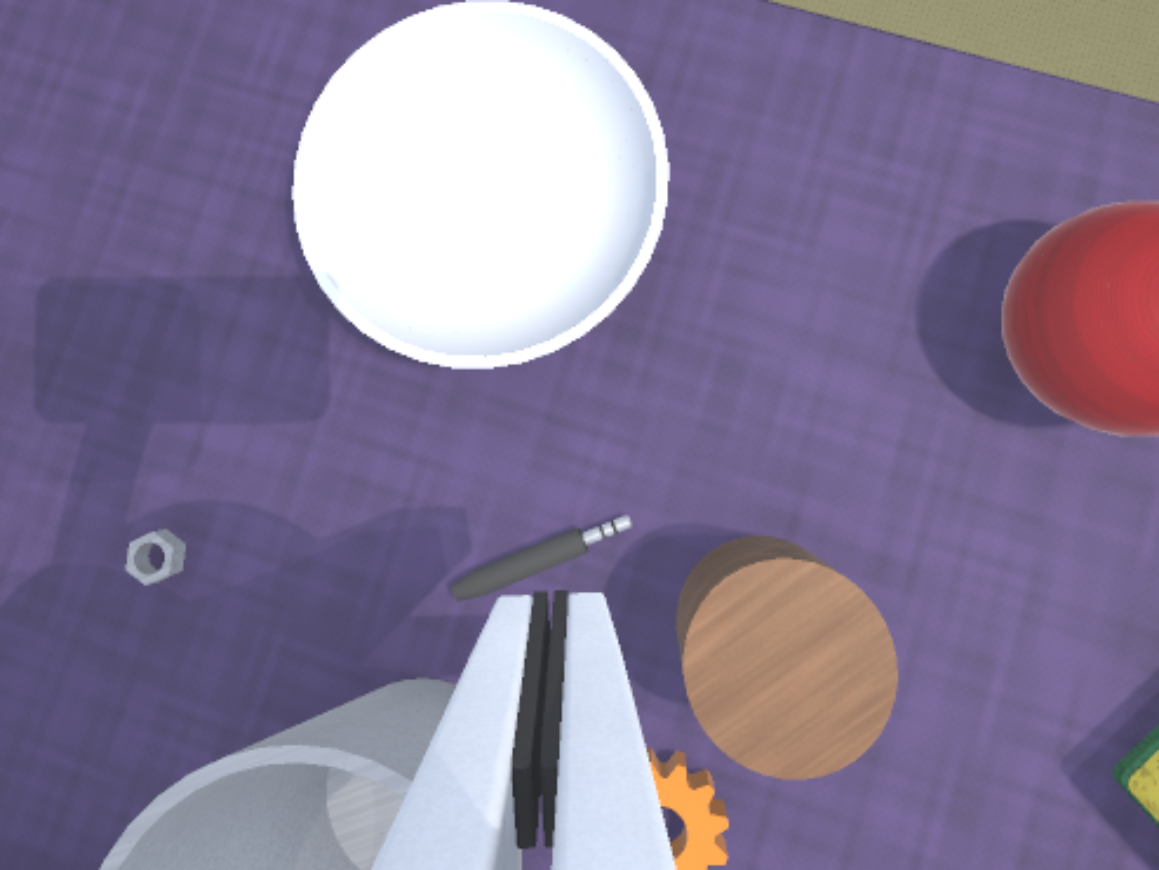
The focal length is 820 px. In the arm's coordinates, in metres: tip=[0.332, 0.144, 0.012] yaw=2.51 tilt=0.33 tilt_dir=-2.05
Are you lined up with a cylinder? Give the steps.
Cylinder: at (784, 659)
Where the gripper would land: (587, 553)
Gap right in the image ≈ 0.046 m
Gap up in the image ≈ -0.019 m
Image right, in the arm's axes = (cos(yaw), sin(yaw)) = (cos(2.51), sin(2.51)) = (-0.807, 0.590)
Image up, in the arm's axes = (-sin(yaw), cos(yaw)) = (-0.590, -0.807)
Move = gap right × image right + gap up × image up = 0.046 × (-0.807, 0.590) + (-0.019) × (-0.590, -0.807) = (-0.026, 0.042) m
New position = tip + move = (0.332, 0.144) + (-0.026, 0.042) = (0.306, 0.186) m
Length of the move = √((-0.026)² + 0.042²) = 0.049 m
Lined up (within 0.02 m)? 0.049 ≥ 0.02, so no
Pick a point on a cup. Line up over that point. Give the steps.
Cup: at (285, 807)
Where the gripper would land: (587, 553)
Gap right in the image ≈ -0.076 m
Gap up in the image ≈ -0.056 m
Image right, in the arm's axes = (cos(yaw), sin(yaw)) = (cos(2.51), sin(2.51)) = (-0.807, 0.590)
Image up, in the arm's axes = (-sin(yaw), cos(yaw)) = (-0.590, -0.807)
Move = gap right × image right + gap up × image up = -0.076 × (-0.807, 0.590) + (-0.056) × (-0.590, -0.807) = (0.094, 0.000) m
New position = tip + move = (0.332, 0.144) + (0.094, 0.000) = (0.426, 0.144) m
Length of the move = √(0.094² + 0.000²) = 0.094 m
Lined up to begin with (within 0.02 m)? 0.094 ≥ 0.02, so no
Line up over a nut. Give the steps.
Nut: at (144, 565)
Where the gripper would land: (587, 553)
Gap right in the image ≈ -0.126 m
Gap up in the image ≈ 0.001 m
Image right, in the arm's axes = (cos(yaw), sin(yaw)) = (cos(2.51), sin(2.51)) = (-0.807, 0.590)
Image up, in the arm's axes = (-sin(yaw), cos(yaw)) = (-0.590, -0.807)
Move = gap right × image right + gap up × image up = -0.126 × (-0.807, 0.590) + 0.001 × (-0.590, -0.807) = (0.101, -0.075) m
New position = tip + move = (0.332, 0.144) + (0.101, -0.075) = (0.433, 0.069) m
Length of the move = √(0.101² + (-0.075)²) = 0.126 m
Lined up to begin with (within 0.02 m)? 0.126 ≥ 0.02, so no
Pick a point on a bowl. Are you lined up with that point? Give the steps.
Bowl: at (480, 184)
Where the gripper would land: (587, 553)
Gap right in the image ≈ -0.026 m
Gap up in the image ≈ 0.106 m
Image right, in the arm's axes = (cos(yaw), sin(yaw)) = (cos(2.51), sin(2.51)) = (-0.807, 0.590)
Image up, in the arm's axes = (-sin(yaw), cos(yaw)) = (-0.590, -0.807)
Move = gap right × image right + gap up × image up = -0.026 × (-0.807, 0.590) + 0.106 × (-0.590, -0.807) = (-0.042, -0.101) m
New position = tip + move = (0.332, 0.144) + (-0.042, -0.101) = (0.290, 0.043) m
Length of the move = √((-0.042)² + (-0.101)²) = 0.109 m
Lined up (within 0.02 m)? 0.109 ≥ 0.02, so no
